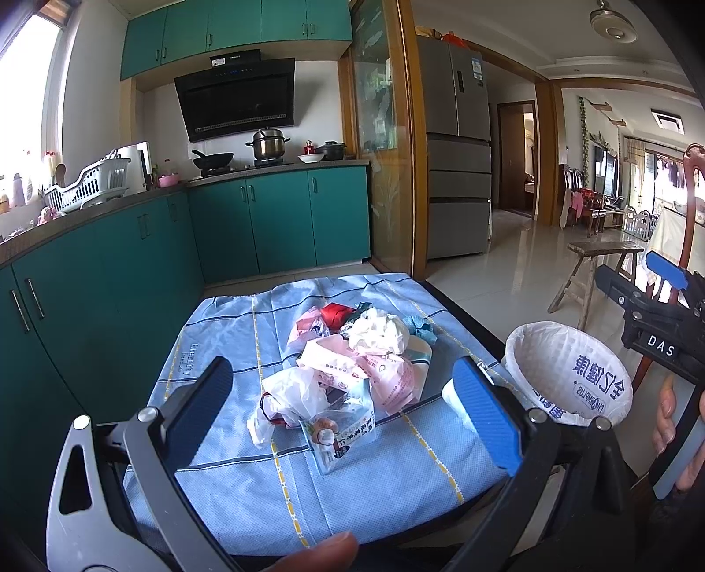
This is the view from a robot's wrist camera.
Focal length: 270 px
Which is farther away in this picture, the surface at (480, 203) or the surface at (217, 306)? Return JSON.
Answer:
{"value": "surface at (480, 203)"}
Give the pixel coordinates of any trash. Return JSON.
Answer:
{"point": [353, 370]}
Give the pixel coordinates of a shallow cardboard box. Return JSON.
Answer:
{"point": null}
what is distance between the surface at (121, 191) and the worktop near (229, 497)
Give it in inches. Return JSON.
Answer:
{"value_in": 47.6}
